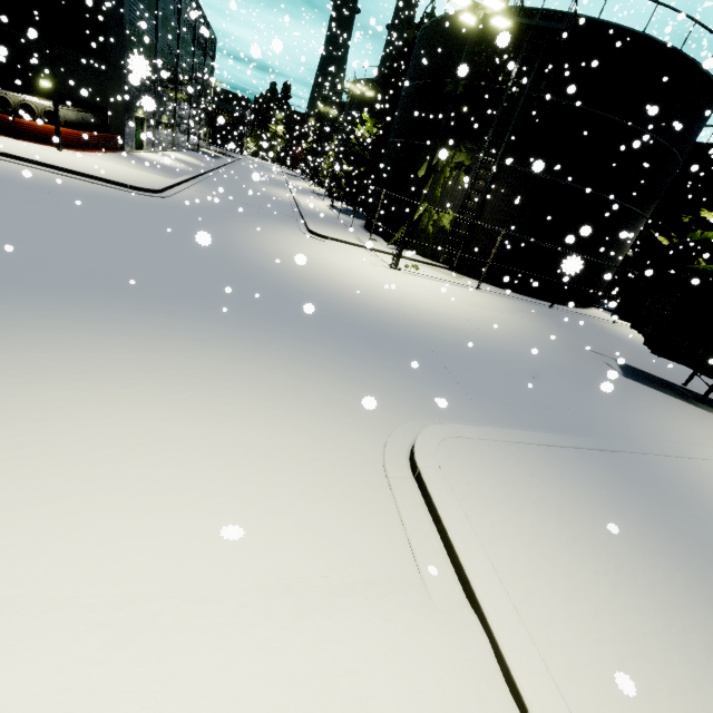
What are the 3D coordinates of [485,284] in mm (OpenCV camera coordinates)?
(7478, -4176, 20719)

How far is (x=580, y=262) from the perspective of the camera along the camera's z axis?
309 centimetres

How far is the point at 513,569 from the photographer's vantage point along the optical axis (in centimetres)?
392

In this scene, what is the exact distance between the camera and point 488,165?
1900 cm

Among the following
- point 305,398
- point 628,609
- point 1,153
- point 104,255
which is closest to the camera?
point 628,609

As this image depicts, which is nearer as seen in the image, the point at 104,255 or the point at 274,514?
the point at 274,514

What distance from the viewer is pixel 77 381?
4934 mm

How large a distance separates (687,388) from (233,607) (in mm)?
17600

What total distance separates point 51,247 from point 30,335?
4428mm

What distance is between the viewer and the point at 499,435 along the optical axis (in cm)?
627

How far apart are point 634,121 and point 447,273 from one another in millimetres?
11049

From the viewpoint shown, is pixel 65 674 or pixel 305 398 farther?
pixel 305 398

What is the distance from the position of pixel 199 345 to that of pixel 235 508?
3.63 meters

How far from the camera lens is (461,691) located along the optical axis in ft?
9.62

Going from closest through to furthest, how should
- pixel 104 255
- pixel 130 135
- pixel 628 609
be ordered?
1. pixel 628 609
2. pixel 104 255
3. pixel 130 135

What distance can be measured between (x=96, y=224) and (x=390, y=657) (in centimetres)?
1325

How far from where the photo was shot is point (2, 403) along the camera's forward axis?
4.27m

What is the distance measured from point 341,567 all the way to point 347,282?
423 inches

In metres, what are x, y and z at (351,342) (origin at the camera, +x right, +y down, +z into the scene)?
(-0.12, -0.34, 8.65)

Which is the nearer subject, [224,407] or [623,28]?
[224,407]

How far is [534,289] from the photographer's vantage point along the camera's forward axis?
21.0m

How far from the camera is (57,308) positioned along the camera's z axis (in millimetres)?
6379

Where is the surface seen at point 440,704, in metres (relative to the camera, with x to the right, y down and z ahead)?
(0.66, 2.75, 2.81)
